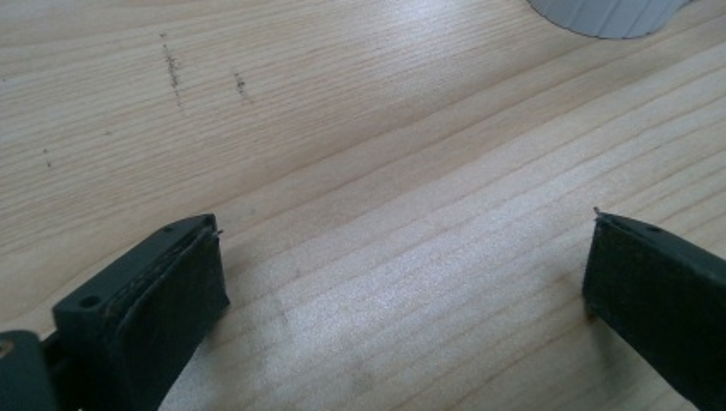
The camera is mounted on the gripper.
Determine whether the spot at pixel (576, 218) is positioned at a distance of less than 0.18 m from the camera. yes
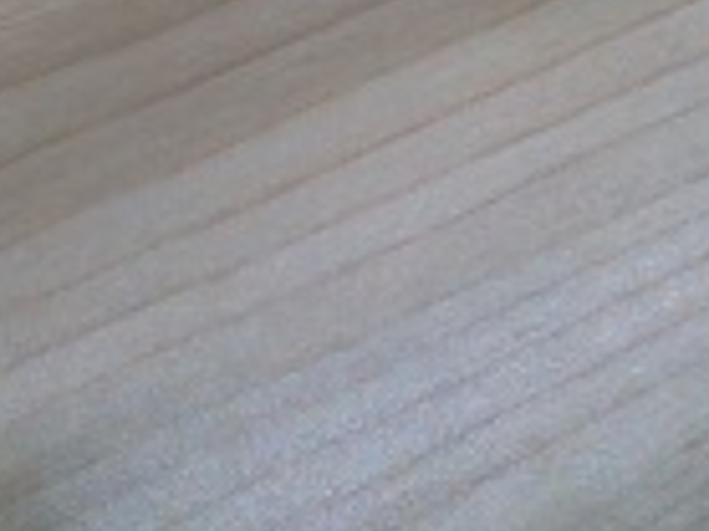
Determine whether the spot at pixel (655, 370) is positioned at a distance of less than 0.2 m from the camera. yes
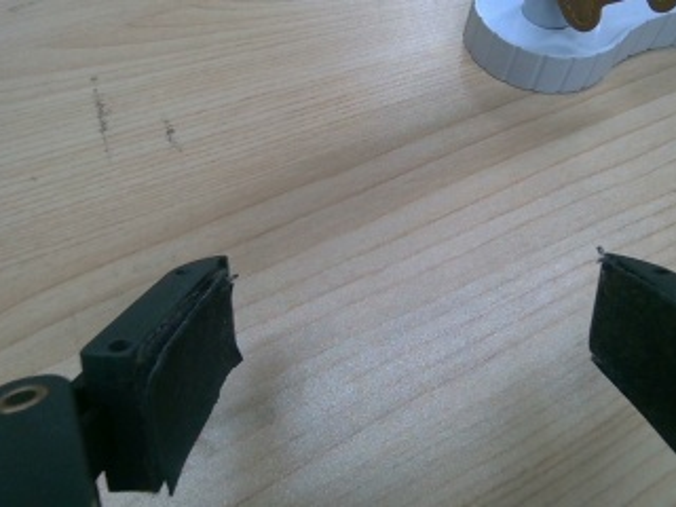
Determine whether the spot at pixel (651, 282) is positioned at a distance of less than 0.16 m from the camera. yes
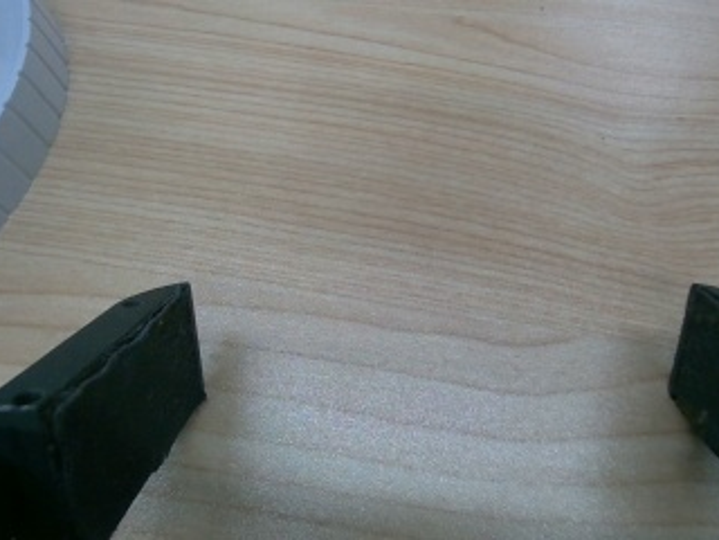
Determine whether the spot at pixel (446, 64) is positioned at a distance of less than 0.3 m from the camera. yes
